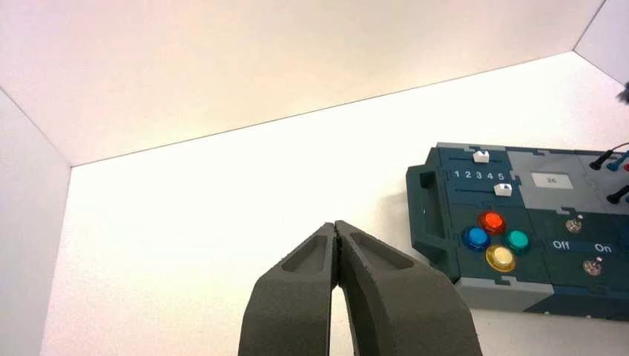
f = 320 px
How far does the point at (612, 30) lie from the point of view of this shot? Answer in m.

0.673

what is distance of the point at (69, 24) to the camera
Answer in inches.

16.3

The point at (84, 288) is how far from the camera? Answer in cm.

44.0

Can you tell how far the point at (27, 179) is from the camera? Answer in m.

0.450

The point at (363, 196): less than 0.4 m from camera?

No.

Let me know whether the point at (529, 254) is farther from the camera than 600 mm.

No.

